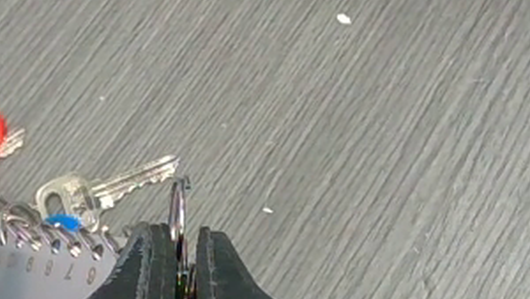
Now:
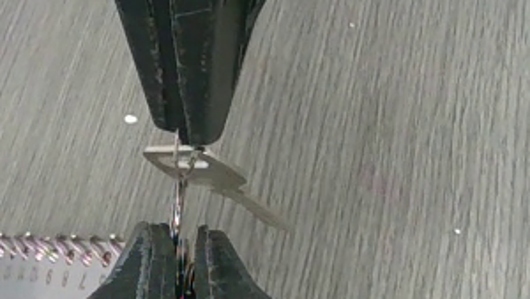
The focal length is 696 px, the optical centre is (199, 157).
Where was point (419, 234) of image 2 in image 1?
out of view
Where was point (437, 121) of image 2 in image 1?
out of view
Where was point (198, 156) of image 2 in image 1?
moved
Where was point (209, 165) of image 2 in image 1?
moved
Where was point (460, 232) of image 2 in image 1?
out of view
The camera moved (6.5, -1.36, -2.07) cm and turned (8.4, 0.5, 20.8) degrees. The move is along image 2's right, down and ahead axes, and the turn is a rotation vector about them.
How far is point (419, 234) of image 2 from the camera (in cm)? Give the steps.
In image 1: out of view, so can't triangulate
Estimated depth ~ 22.8 cm
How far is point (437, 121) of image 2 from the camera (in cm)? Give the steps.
In image 1: out of view, so can't triangulate
Estimated depth ~ 24.4 cm
